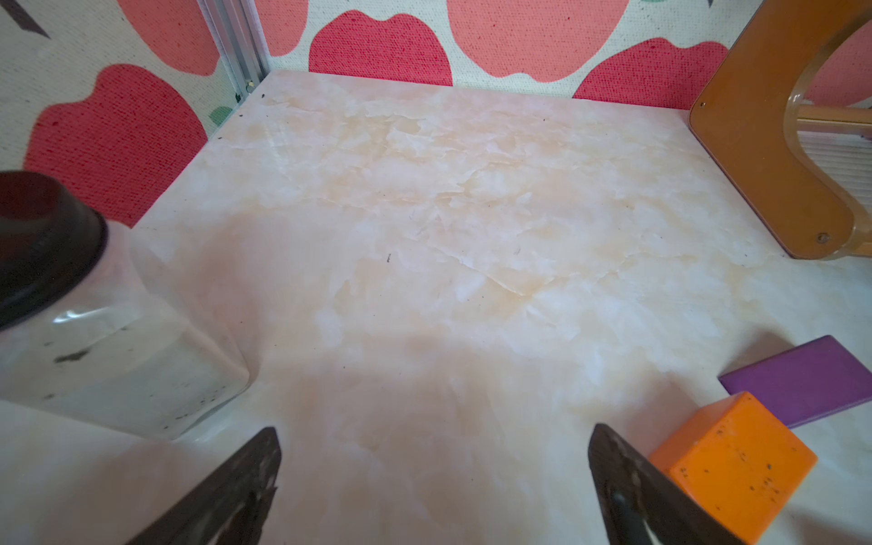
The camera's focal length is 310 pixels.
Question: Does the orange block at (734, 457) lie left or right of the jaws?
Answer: right

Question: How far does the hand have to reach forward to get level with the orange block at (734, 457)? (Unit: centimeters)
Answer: 1.4

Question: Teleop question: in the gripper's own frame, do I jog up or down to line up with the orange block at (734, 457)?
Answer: down

